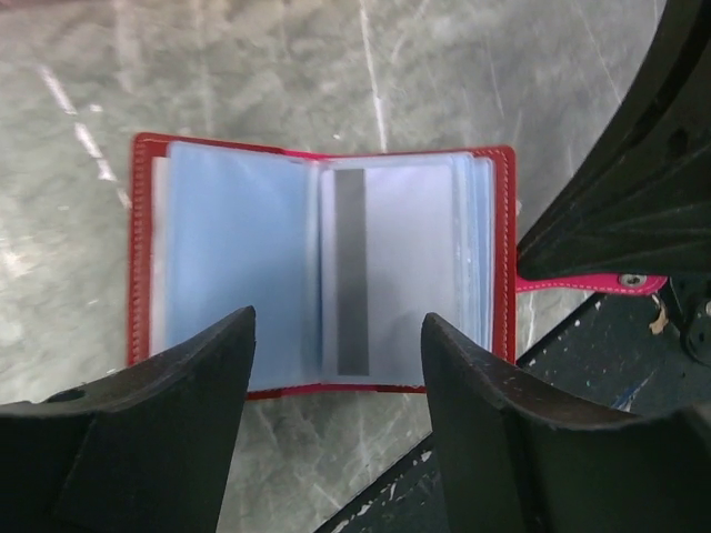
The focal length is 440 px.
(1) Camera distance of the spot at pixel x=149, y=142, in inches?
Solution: approx. 6.3 inches
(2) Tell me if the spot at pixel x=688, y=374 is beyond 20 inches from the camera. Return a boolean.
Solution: false
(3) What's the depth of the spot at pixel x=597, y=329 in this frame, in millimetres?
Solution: approx. 261 millimetres
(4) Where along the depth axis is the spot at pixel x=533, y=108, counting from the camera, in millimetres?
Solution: approx. 248 millimetres
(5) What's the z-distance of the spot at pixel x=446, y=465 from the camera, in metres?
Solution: approx. 0.109 metres
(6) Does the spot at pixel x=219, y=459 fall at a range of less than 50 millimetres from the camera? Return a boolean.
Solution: false
